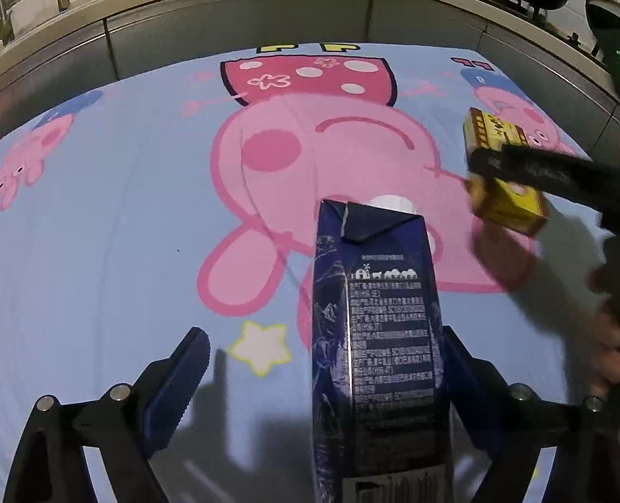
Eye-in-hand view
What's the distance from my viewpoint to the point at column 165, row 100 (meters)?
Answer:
Seen from the camera, the point at column 165, row 100 lies at a depth of 0.25m.
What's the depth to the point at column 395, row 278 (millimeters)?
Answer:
Measured from the camera, the point at column 395, row 278 is 103mm away.
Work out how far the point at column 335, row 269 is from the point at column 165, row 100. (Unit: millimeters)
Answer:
distance from the point at column 335, row 269 to the point at column 165, row 100 is roughly 271mm
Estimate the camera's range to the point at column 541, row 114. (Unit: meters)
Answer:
The camera sees the point at column 541, row 114 at a depth of 0.30m.
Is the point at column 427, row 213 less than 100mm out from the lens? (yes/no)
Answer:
No.
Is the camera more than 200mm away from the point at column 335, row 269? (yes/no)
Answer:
No.
